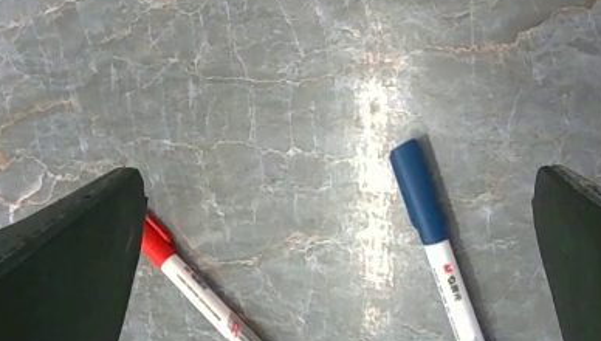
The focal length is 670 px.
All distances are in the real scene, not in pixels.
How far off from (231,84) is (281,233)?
71 millimetres

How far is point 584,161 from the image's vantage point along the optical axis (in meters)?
0.241

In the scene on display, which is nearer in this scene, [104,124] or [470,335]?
[470,335]

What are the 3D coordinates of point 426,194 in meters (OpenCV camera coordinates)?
(0.050, 0.009, 0.263)

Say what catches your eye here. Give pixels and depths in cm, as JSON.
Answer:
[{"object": "blue marker", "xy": [454, 295], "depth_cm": 26.5}, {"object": "red marker", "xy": [225, 315], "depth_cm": 32.4}]

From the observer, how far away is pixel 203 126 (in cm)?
31.7

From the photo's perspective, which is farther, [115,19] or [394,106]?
[115,19]

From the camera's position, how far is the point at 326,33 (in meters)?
0.279

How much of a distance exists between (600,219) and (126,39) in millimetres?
265

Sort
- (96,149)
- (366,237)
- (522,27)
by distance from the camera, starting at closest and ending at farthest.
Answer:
(522,27) → (366,237) → (96,149)

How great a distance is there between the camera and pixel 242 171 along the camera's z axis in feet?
1.025

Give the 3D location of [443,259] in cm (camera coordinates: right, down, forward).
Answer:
(5.7, 3.5, 26.5)

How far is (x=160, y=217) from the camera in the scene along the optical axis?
34.1 centimetres

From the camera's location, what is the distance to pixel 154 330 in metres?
0.358

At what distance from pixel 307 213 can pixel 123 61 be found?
0.393 feet

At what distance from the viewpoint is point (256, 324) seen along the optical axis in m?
0.327

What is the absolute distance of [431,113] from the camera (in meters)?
0.264

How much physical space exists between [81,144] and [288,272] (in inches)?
5.16
